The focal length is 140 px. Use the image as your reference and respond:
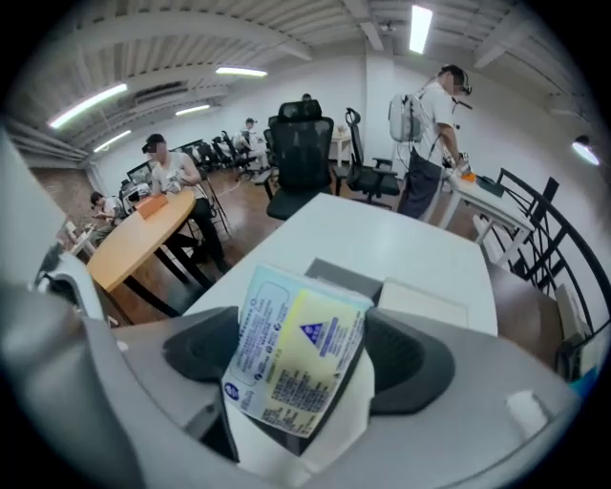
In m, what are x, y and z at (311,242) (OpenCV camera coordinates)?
(0.014, 0.001, 0.370)

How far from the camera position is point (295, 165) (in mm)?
1145

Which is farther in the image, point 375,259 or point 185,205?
point 185,205

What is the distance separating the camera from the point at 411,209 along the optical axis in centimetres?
104.5

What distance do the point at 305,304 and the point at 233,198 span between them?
3015mm

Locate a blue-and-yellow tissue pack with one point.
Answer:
(295, 364)

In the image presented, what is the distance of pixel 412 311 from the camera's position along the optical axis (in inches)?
6.07

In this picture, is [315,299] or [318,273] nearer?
[315,299]

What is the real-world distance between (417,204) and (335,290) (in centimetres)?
132.5

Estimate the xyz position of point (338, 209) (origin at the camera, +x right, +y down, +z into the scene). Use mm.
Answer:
(108, -108, 474)

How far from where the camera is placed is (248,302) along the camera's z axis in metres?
0.08

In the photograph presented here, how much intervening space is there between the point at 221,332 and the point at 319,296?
0.189ft

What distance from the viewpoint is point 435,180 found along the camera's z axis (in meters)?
0.81

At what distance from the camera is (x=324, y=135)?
3.234 ft

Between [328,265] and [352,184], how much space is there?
1428 millimetres

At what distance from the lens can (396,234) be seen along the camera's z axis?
1.207 feet

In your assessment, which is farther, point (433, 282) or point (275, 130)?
point (275, 130)

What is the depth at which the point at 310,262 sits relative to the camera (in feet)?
1.06
